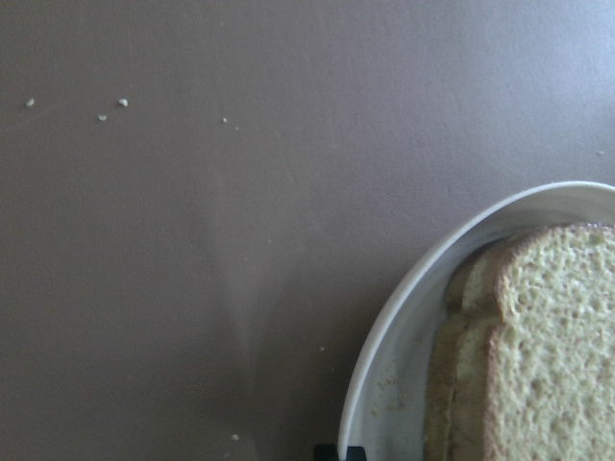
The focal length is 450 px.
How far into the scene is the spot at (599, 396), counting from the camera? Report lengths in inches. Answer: 6.4 inches
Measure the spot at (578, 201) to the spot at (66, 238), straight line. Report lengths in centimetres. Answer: 21.4 centimetres
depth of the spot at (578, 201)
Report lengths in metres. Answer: 0.205 metres
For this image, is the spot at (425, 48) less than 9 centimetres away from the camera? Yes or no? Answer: no
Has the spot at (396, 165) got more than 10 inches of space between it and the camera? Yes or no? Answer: no
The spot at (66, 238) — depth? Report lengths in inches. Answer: 5.9 inches
